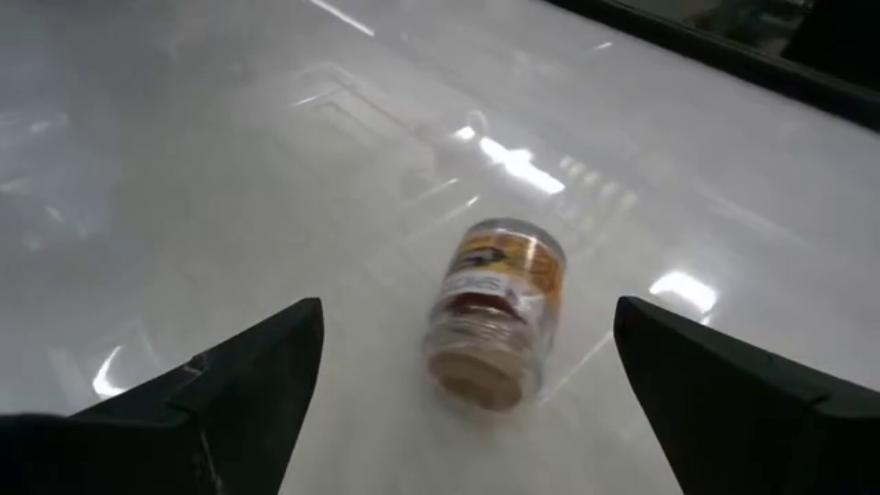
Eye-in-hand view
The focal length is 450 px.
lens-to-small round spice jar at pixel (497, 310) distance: 12.8 cm
